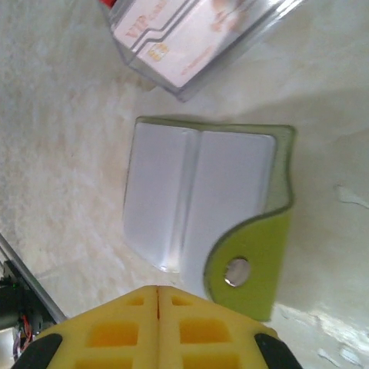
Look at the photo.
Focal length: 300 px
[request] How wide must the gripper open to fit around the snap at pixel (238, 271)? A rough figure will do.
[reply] ~1 centimetre
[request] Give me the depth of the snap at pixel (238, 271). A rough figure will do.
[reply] ~14 centimetres
